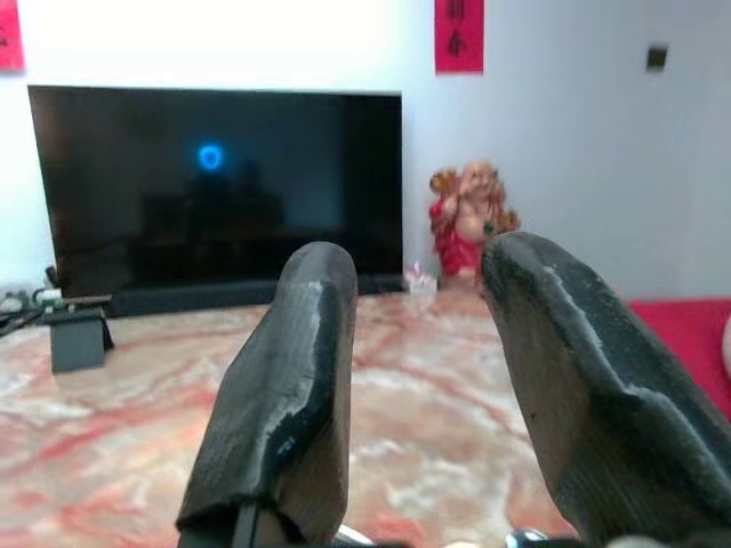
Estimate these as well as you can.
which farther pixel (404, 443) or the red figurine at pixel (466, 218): the red figurine at pixel (466, 218)
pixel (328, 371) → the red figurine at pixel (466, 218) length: 63 in
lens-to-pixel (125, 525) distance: 14 in
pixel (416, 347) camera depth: 27 in
